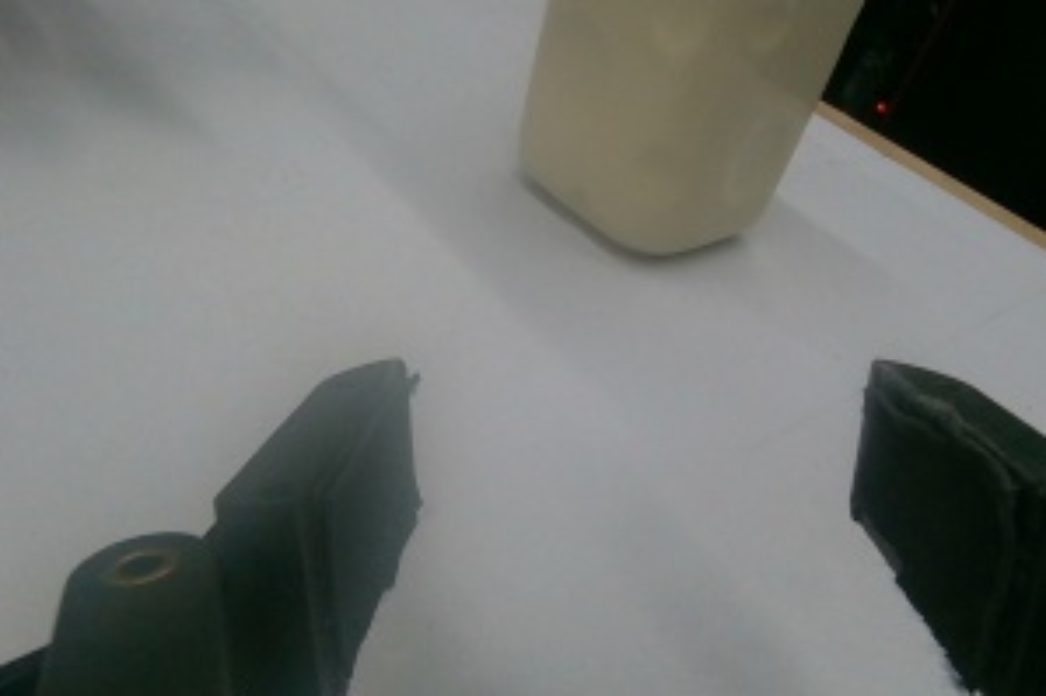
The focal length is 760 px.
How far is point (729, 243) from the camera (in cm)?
29.8
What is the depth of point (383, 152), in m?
0.28
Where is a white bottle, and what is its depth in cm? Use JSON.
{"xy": [687, 57], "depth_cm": 21.8}
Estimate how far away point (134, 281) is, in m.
0.19
